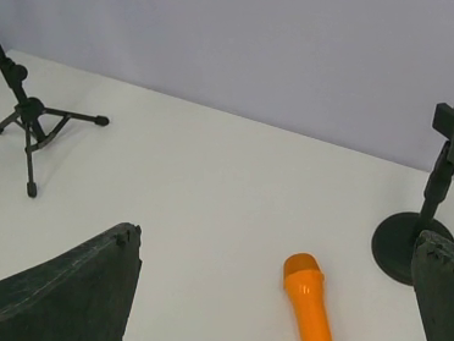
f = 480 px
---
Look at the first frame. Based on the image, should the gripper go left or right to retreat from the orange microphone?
left
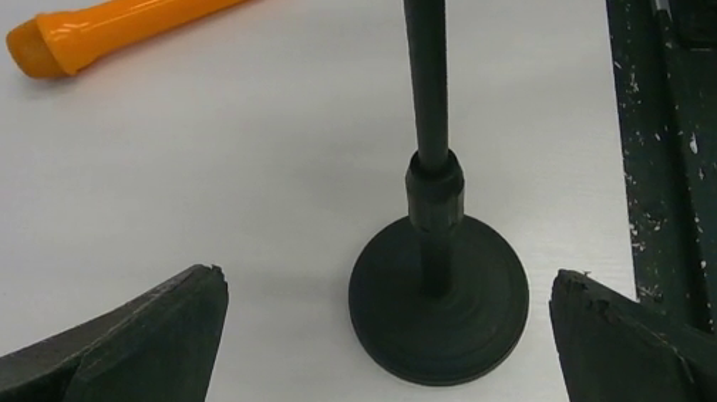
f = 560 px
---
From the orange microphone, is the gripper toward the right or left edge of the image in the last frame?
right
